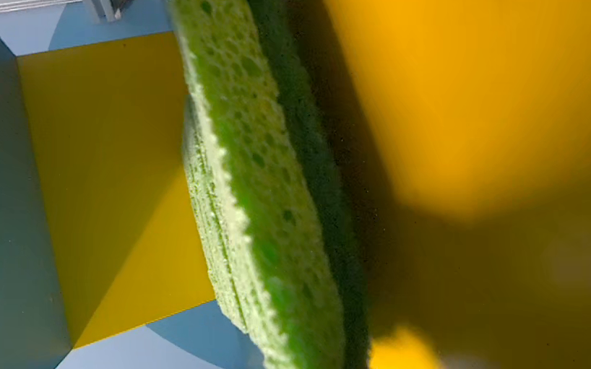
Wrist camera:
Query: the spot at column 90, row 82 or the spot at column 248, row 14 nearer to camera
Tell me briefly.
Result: The spot at column 248, row 14 is the nearer one.
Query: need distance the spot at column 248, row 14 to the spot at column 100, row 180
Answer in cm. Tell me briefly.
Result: I'd say 30.2 cm.
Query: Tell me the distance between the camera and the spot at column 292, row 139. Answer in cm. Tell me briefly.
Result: Estimated at 9.7 cm.
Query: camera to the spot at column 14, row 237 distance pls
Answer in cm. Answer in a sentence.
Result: The camera is 28.1 cm from the spot at column 14, row 237.
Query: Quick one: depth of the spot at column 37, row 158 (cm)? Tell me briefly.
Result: 35.7 cm, roughly.
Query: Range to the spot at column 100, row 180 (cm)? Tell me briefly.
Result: 36.7 cm from the camera.
